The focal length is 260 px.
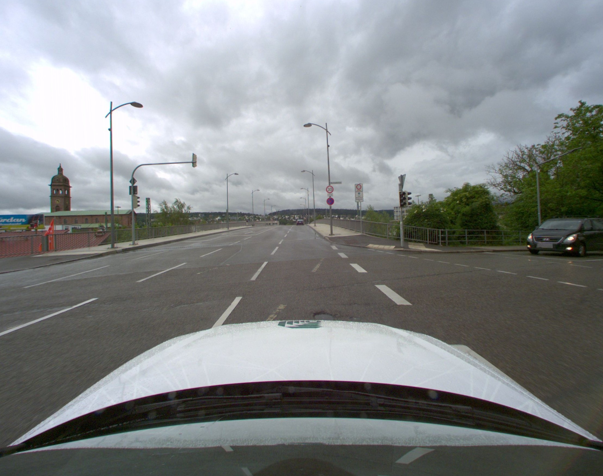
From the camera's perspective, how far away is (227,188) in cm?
3996

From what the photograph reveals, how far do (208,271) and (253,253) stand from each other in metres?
4.09

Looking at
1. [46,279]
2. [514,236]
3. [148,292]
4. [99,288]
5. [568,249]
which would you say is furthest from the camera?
[514,236]

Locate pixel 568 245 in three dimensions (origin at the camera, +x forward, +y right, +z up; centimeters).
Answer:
(1256, 1238, -31)

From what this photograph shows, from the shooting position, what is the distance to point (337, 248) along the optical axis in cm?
1400

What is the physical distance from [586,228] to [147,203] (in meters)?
40.7

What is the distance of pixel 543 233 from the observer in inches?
534

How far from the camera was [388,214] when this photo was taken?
128 feet

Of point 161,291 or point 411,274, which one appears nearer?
point 161,291

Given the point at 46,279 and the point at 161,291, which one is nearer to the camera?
the point at 161,291

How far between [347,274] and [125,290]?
219 inches

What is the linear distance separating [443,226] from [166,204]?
4474 centimetres

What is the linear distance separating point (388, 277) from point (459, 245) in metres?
13.0

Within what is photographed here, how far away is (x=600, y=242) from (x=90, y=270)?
2254cm

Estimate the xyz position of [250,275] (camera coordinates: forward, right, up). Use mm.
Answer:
(7510, -1457, -1028)

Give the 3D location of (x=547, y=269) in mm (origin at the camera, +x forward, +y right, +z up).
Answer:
(8557, 7746, -969)

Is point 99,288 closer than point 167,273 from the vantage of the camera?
Yes

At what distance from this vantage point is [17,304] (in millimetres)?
5312

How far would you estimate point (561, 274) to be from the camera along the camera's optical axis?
7831 mm

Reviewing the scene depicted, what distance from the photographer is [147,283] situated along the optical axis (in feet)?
22.5

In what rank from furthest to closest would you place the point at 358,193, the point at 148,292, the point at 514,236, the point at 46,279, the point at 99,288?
1. the point at 514,236
2. the point at 358,193
3. the point at 46,279
4. the point at 99,288
5. the point at 148,292

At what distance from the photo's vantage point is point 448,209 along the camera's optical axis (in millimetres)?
18174

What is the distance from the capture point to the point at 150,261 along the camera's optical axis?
11.1 meters
